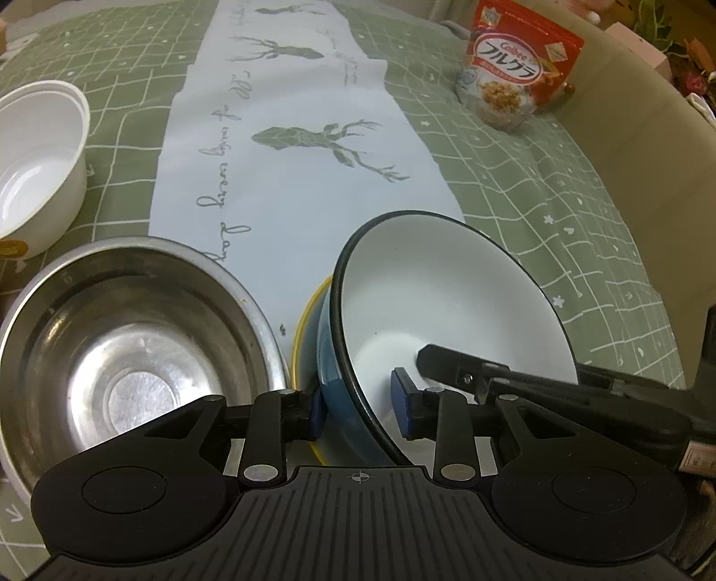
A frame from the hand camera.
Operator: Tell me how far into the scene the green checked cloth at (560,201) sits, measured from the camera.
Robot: Roughly 16.6 inches.
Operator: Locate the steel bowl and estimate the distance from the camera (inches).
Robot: (125,340), 7.1 inches
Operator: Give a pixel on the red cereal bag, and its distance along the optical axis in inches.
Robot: (515,85), 18.1 inches
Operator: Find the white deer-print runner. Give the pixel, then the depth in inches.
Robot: (287,170), 11.5 inches
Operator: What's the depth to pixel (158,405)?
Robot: Roughly 6.7 inches.
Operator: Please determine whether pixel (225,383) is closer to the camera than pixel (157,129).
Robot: Yes.
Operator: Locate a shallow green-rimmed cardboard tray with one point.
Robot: I can't see the shallow green-rimmed cardboard tray here.
